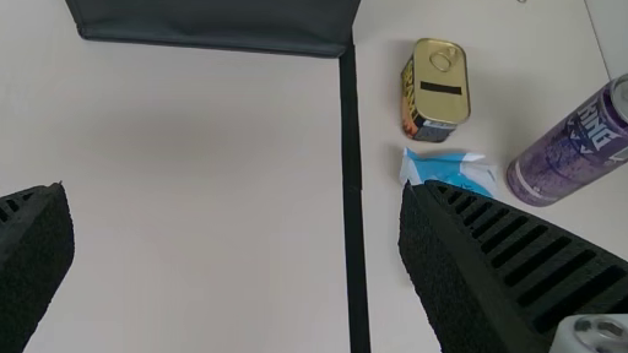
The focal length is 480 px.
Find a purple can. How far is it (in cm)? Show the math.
Location: (582, 144)
Edge pixels: (571, 111), (607, 173)
Size in pixels = √((607 − 571)² + (173 − 111)²) = 72 px
True size ≈ 5.7 cm
Depth = focal length × true size / size in pixels = 480 × 5.7 / 72 = 38.0 cm
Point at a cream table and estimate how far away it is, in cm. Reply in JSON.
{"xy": [209, 300], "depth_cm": 41.7}
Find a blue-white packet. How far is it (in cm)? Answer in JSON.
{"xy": [451, 169], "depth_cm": 43.7}
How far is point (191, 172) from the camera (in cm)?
46.7
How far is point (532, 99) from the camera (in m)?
0.534
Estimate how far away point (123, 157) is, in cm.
46.9
